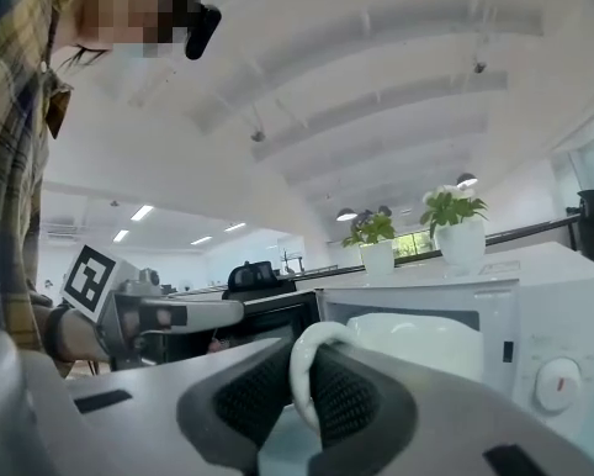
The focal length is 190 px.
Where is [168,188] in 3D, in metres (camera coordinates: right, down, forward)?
(-1.839, -0.729, 2.341)

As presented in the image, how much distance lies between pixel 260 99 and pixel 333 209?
12.670 feet

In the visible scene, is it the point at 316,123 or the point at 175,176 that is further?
the point at 316,123

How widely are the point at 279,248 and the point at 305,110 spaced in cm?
358.0

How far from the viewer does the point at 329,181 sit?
4.934 m

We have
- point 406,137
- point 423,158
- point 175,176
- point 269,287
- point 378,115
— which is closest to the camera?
point 269,287

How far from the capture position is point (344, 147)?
3892 mm

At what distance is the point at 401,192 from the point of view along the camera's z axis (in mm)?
5160

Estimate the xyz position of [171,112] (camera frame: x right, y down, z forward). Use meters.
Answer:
(-1.887, -1.902, 2.232)

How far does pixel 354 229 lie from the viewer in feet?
1.384

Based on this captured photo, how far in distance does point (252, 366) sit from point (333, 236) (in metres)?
5.964

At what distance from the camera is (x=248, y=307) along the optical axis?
1.089 feet

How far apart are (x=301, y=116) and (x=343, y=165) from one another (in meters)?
1.789

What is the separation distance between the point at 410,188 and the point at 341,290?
5979 mm

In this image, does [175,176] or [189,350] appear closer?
[189,350]

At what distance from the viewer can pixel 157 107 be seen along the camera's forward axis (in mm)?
2057

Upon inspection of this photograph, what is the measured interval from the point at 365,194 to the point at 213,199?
4116mm

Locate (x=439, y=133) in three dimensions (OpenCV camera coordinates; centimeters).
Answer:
(319.5, -242.4, 328.8)

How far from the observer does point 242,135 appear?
313.9 cm

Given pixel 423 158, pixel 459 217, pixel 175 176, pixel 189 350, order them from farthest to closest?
pixel 423 158 > pixel 175 176 > pixel 459 217 > pixel 189 350

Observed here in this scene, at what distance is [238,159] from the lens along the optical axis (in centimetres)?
350.8

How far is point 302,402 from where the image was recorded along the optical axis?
8.3 cm

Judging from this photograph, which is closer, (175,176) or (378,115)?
(175,176)
